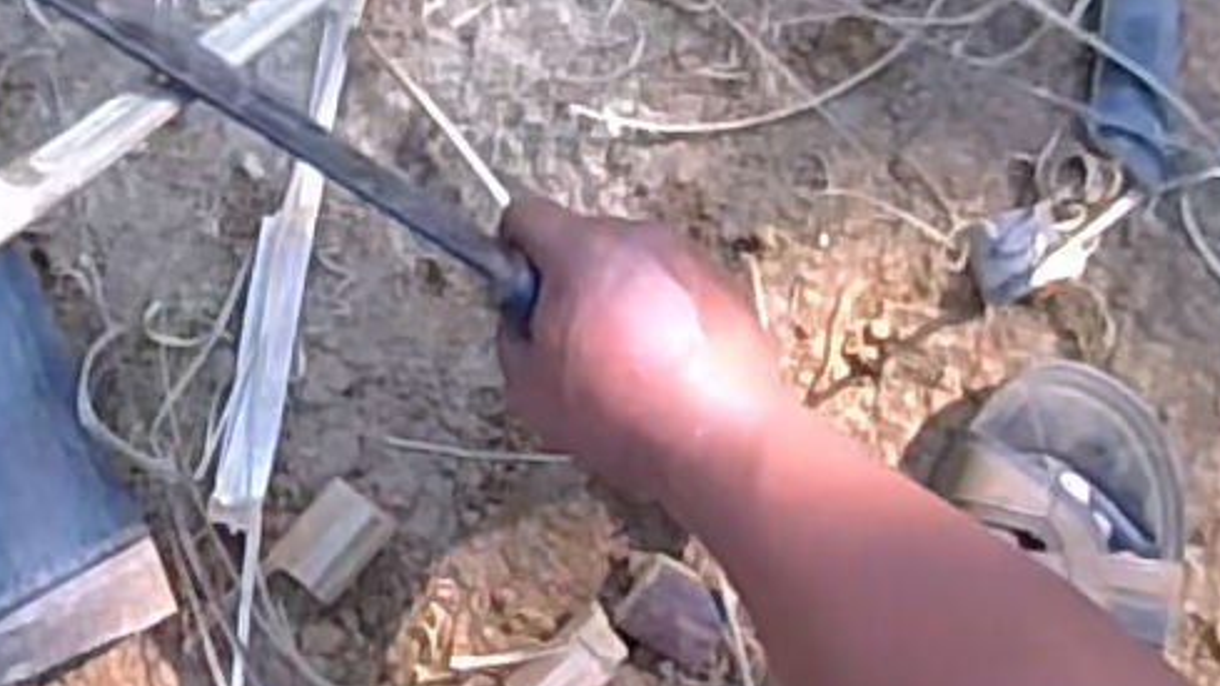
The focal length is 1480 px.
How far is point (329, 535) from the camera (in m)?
0.684
